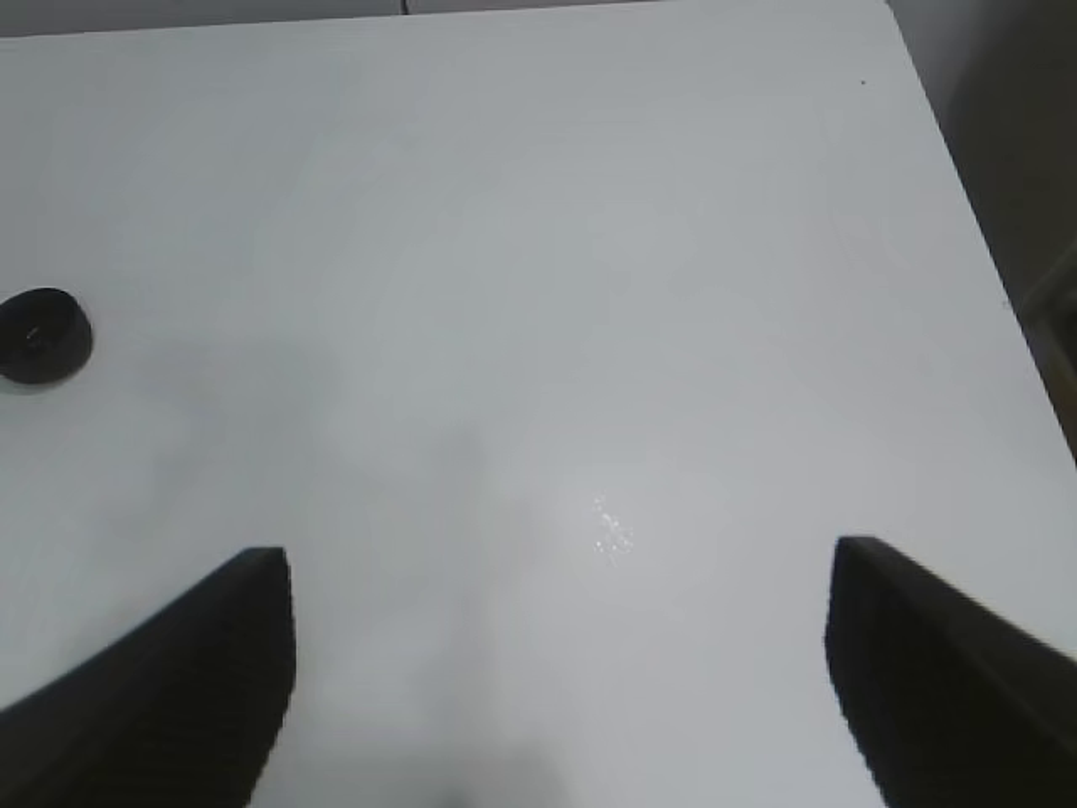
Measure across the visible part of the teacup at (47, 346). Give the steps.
True span ≈ 4.9 cm
Edges: (47, 288), (47, 386)
Apparent span = 386 - 288 = 98 px
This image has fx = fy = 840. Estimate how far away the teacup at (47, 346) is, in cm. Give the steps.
Depth = focal length × true span / apparent span = 840 × 4.9 / 98 = 42.0 cm
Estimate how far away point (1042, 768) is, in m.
0.072
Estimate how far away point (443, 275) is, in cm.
46.2
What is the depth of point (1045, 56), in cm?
68.5
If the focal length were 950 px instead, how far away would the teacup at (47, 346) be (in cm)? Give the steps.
Depth = focal length × true span / apparent span = 950 × 4.9 / 98 = 47.5 cm
